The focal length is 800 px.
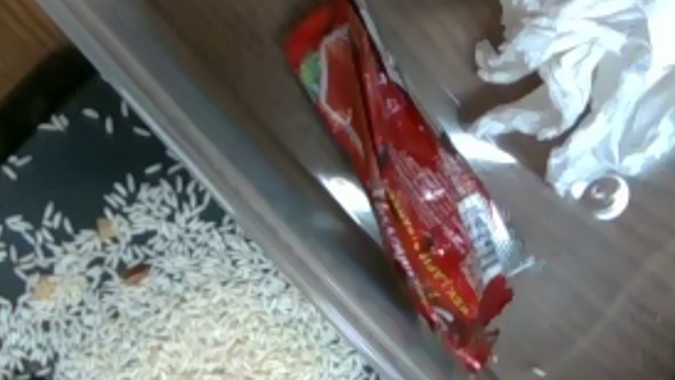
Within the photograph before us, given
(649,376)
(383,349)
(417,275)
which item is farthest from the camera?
(649,376)

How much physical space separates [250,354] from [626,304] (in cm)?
15.3

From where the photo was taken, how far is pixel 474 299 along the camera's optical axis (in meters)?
0.291

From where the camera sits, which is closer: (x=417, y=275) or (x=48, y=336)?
(x=417, y=275)

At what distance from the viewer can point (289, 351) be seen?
1.031 ft

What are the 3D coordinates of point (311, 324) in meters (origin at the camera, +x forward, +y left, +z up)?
(0.313, 0.010, -0.053)

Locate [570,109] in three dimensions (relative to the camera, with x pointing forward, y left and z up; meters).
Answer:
(0.253, -0.073, 0.025)

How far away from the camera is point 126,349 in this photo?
0.308 metres

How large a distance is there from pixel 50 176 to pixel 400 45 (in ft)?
0.453

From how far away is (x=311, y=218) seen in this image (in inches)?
11.50

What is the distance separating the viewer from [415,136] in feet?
0.921

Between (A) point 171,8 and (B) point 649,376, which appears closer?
(A) point 171,8

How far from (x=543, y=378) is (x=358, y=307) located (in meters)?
0.138

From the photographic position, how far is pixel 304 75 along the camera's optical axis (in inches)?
11.19

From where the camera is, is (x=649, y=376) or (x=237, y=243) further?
(x=649, y=376)

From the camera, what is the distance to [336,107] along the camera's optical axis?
279 millimetres

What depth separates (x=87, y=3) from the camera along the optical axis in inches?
7.77

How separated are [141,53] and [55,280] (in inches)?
4.74

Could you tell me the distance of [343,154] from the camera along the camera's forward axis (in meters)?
0.300

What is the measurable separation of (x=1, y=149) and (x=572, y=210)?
0.218 metres

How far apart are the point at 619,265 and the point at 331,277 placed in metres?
0.152

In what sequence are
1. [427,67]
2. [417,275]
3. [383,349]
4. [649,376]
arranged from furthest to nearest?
1. [649,376]
2. [427,67]
3. [417,275]
4. [383,349]

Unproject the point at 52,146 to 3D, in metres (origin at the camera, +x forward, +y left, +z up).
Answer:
(0.291, 0.105, 0.016)
